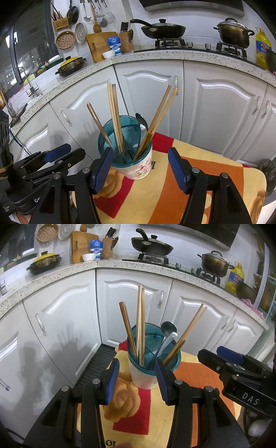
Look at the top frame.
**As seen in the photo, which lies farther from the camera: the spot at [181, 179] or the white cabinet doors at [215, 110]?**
It would be the white cabinet doors at [215, 110].

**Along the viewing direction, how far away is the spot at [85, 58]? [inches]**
Approximately 31 inches.

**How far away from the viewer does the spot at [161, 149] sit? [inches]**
The camera is 13 inches from the spot at [161, 149].

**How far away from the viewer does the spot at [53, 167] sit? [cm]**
The depth is 9 centimetres.

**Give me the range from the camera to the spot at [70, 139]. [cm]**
It's about 51 centimetres away.

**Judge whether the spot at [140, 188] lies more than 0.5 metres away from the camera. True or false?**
False.

